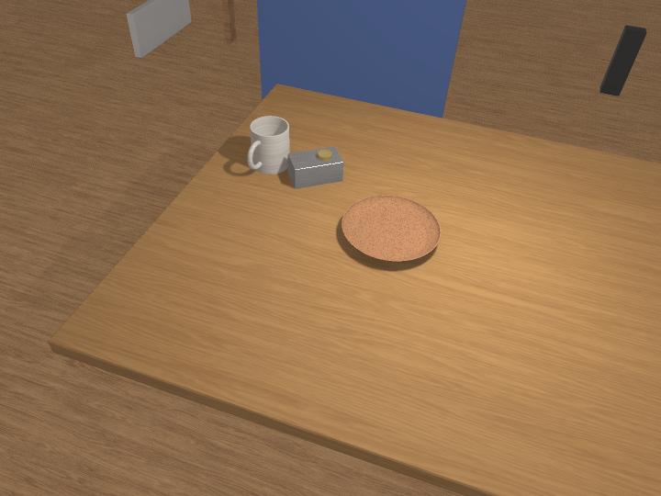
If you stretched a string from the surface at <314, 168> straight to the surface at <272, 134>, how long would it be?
14 centimeters
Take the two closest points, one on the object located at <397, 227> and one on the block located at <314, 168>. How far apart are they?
9 centimeters
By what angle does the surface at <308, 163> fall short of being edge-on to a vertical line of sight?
88°
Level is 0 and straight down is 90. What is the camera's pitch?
44°
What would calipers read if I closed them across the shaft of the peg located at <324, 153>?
3 centimeters
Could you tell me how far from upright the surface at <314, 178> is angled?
0°
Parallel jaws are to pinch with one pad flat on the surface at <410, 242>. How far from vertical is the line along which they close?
0°
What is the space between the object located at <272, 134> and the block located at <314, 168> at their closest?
1 centimeter
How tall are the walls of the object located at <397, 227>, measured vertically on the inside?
2 centimeters
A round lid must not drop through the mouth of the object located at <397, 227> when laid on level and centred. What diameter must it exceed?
18 centimeters
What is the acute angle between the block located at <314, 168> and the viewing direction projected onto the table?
69°
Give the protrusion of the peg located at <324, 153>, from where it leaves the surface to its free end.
1 centimeter
